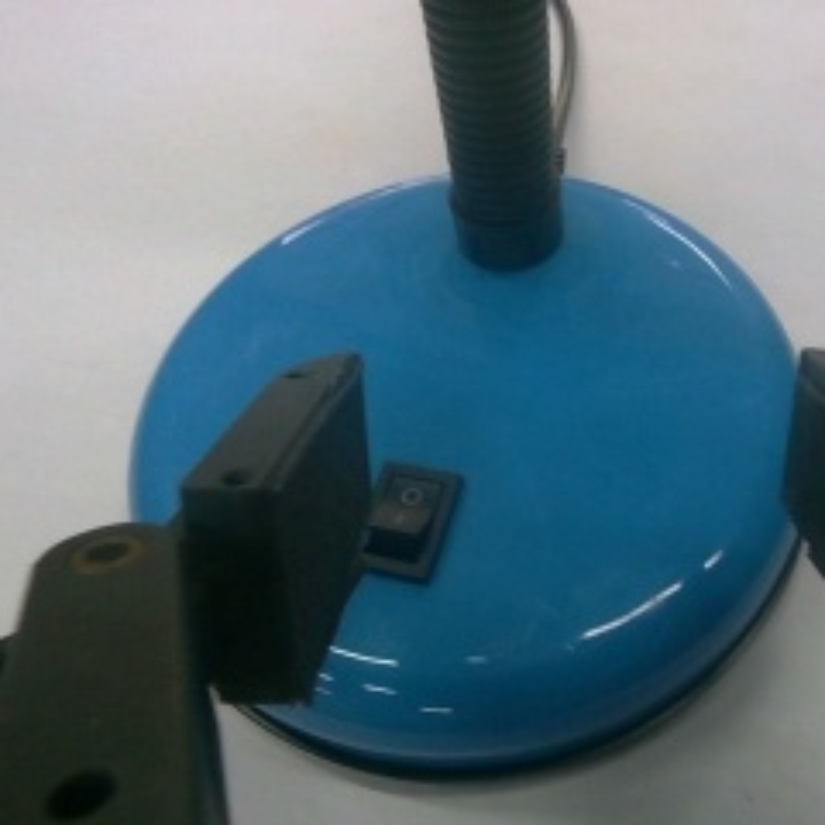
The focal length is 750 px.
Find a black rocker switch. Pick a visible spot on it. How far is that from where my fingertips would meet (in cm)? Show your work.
Where the fingertips would meet: pixel (583, 469), depth ≈ 11.2 cm
Black rocker switch: pixel (417, 489), depth ≈ 13.2 cm
Forward = object depth - fingertip depth = 13.2 - 11.2 = 2.0 cm
Right of the fingertips ≈ -2.8 cm
Down from the fingertips ≈ 0.5 cm
Distance = √(forward² + right² + down²) = √(2.0² + (-2.8)² + 0.5²) = 3.5 cm
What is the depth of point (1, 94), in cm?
25.9
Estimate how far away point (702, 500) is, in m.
0.131
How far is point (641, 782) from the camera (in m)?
0.125
